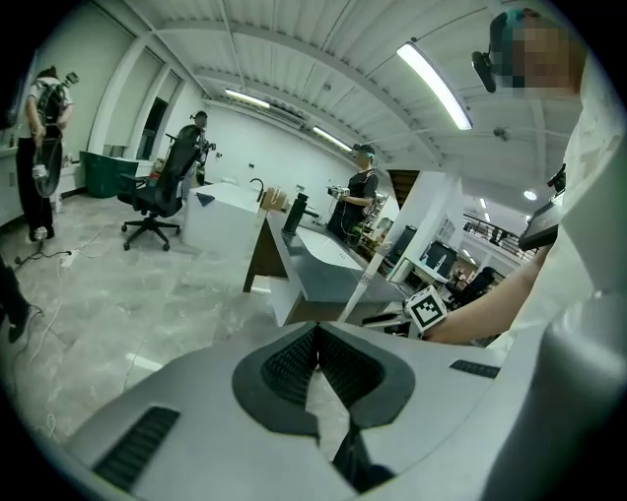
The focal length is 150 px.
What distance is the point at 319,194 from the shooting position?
4934 millimetres

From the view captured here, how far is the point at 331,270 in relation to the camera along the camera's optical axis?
486 millimetres

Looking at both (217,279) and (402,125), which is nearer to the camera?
(217,279)

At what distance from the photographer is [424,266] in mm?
2055

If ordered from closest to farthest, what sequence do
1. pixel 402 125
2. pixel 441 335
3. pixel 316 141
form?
pixel 441 335 → pixel 402 125 → pixel 316 141

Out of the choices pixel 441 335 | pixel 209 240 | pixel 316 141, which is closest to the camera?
pixel 441 335

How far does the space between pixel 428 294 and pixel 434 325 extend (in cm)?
6.7

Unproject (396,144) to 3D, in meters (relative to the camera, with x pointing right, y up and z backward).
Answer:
(1.897, 2.437, -2.711)

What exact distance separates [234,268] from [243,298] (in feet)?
1.318

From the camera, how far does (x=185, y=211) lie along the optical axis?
118.5 centimetres

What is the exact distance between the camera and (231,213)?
4.268 ft

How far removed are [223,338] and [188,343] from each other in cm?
20.7

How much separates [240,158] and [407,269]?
514.4 cm

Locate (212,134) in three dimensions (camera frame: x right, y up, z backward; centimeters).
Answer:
(-293.6, 337.8, -317.8)

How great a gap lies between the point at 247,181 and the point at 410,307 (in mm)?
5003

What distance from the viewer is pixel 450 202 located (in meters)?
2.060

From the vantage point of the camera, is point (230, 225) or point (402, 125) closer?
point (230, 225)

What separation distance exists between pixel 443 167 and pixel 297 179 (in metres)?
3.932

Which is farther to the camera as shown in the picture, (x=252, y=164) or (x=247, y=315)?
(x=252, y=164)

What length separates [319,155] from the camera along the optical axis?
434.4cm

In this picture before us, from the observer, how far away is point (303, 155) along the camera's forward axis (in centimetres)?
422.6

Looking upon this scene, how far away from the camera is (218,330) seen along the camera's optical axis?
78.0 centimetres

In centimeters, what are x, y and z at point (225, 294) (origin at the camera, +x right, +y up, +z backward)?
(-69.0, -34.8, -104.5)
